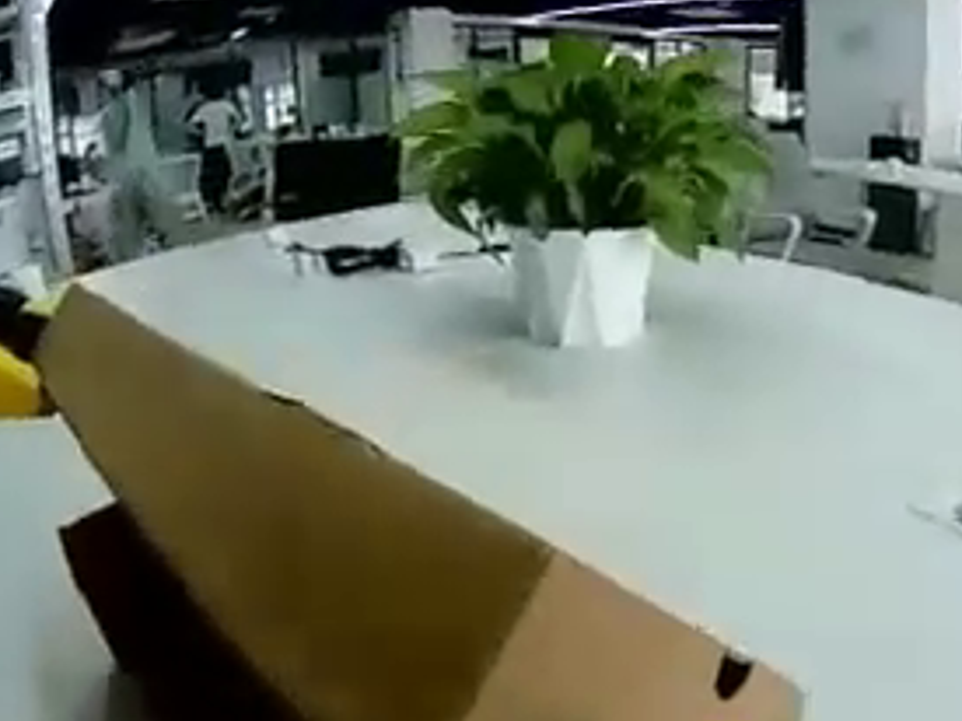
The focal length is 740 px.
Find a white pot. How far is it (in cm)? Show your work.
Pixel: (578, 285)
Endpoints: (515, 287), (645, 287)
Apparent size = 645 - 515 = 130 px
Actual size ≈ 13.6 cm
Distance = focal length · actual size / apparent size = 740 · 13.6 / 130 = 77.4 cm
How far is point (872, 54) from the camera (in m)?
4.438
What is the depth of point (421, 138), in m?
0.711
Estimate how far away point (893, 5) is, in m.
4.178
